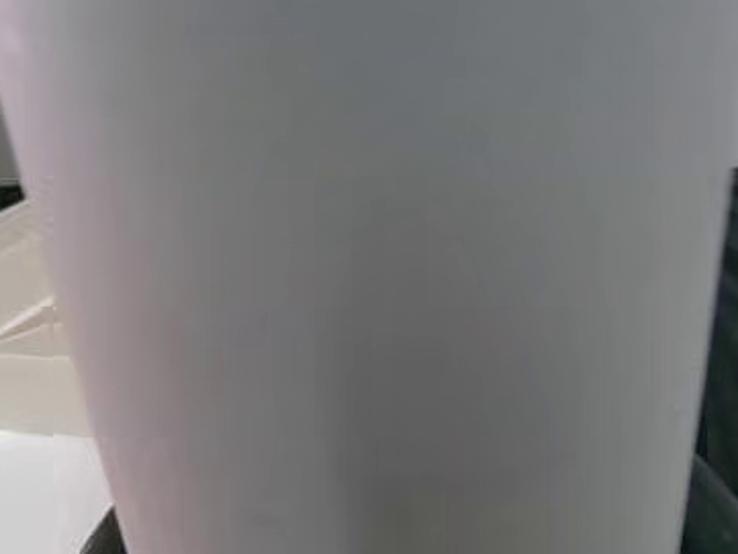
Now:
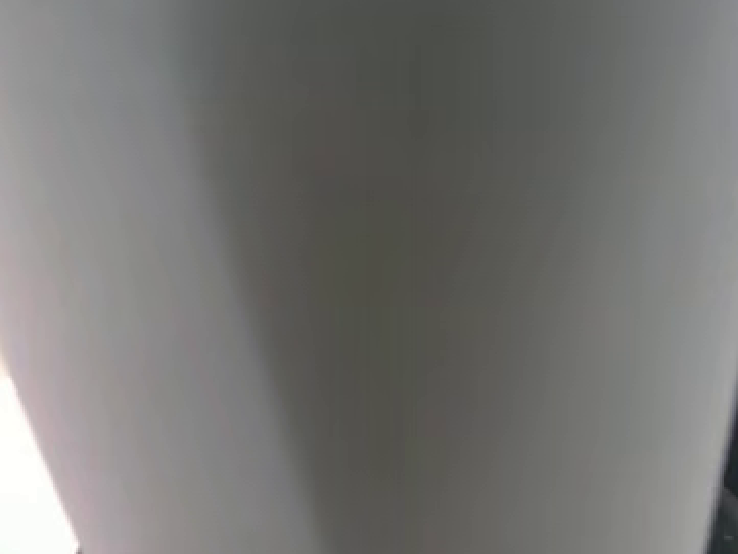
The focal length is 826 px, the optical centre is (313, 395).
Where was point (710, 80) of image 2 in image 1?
out of view
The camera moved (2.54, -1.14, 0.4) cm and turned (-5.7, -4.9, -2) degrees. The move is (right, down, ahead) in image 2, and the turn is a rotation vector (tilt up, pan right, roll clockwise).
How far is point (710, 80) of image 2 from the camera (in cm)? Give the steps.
In image 1: out of view, so can't triangulate
Depth ~ 4.6 cm
